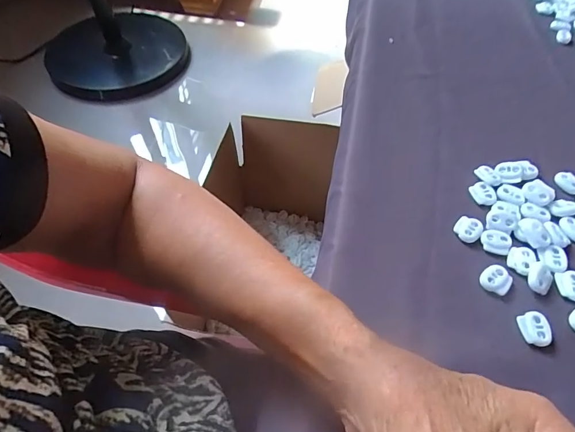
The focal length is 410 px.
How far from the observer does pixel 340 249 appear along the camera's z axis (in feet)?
1.02

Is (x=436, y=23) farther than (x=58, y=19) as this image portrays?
No

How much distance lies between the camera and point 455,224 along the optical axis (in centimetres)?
31.5

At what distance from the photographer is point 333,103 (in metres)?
0.89

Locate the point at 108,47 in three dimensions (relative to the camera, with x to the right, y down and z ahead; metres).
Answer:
(-0.538, -0.507, 1.230)

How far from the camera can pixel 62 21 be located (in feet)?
4.09

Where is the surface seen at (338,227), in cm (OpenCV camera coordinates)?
(4.0, 0.9, 32.0)

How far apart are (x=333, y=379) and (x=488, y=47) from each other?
1.460ft

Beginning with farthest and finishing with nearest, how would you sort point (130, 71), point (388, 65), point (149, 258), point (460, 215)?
point (130, 71), point (388, 65), point (460, 215), point (149, 258)

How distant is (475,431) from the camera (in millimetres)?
163

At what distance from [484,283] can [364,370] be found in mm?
145

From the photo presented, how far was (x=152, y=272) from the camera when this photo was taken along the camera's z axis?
10.92 inches

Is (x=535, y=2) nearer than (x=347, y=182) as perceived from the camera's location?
No

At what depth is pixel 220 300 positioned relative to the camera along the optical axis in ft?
0.81

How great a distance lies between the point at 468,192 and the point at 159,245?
246 mm

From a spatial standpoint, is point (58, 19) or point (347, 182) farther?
point (58, 19)

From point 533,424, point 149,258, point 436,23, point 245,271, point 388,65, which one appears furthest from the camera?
point 436,23

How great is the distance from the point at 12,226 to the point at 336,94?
768mm

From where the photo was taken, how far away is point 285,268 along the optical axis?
244 mm

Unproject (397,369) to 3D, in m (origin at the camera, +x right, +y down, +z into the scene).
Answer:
(0.049, 0.068, 0.182)

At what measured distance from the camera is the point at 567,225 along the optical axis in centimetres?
31.1

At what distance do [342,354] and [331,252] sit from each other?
4.70 inches

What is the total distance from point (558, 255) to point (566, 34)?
0.34 meters
